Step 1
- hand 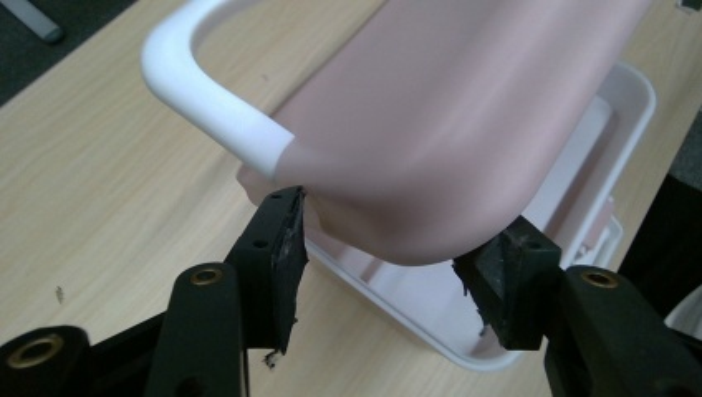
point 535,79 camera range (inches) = 3.6
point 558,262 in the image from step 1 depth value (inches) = 2.9
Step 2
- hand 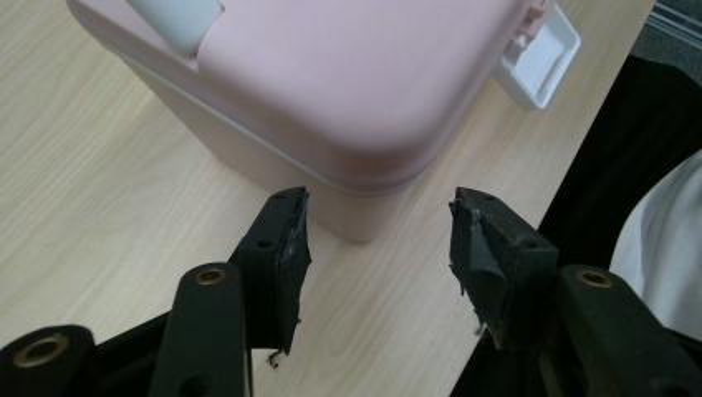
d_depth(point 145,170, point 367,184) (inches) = 5.4
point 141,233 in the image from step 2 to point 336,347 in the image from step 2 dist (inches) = 6.0
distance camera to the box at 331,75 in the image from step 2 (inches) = 4.5
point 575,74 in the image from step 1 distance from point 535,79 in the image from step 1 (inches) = 0.5
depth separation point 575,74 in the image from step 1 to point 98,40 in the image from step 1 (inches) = 12.9
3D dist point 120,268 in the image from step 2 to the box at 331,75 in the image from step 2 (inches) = 8.4
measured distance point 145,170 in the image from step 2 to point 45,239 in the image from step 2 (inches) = 3.1
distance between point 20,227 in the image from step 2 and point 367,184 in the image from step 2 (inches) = 10.5
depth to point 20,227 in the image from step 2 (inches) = 9.7
